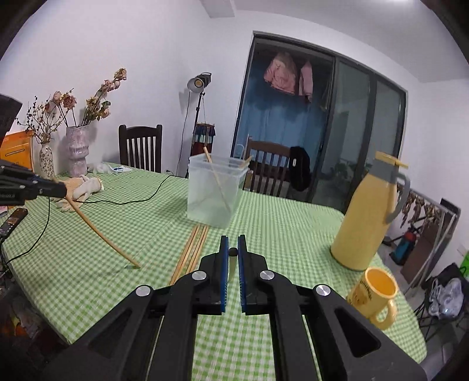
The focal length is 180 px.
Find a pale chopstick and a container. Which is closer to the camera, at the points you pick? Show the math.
Pale chopstick: at (181, 262), depth: about 34.0 cm
Container: at (215, 184), depth: about 45.9 cm
Depths: 34.0 < 45.9
Answer: pale chopstick
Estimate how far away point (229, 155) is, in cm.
209.1
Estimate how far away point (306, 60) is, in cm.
202.5
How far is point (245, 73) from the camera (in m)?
1.75
